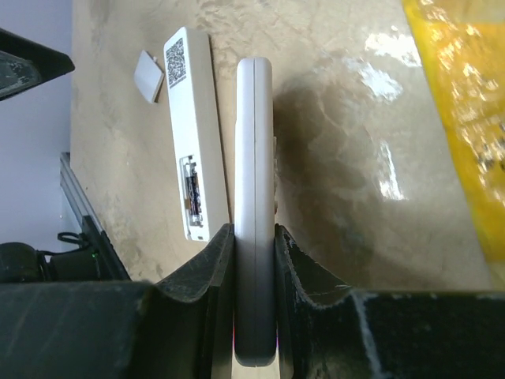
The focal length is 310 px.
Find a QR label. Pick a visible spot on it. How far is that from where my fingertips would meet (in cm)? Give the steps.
Where the fingertips would meet: at (255, 231), depth ≈ 14.9 cm
QR label: at (176, 59), depth ≈ 21.9 cm
Forward = object depth − fingertip depth = 21.9 − 14.9 = 7.0 cm
Right of the fingertips ≈ -5.7 cm
Down from the fingertips ≈ -11.4 cm
Total distance = √(forward² + right² + down²) = √(7.0² + (-5.7)² + (-11.4)²) = 14.5 cm
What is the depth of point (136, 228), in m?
0.368
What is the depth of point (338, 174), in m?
0.154
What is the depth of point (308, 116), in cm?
16.5
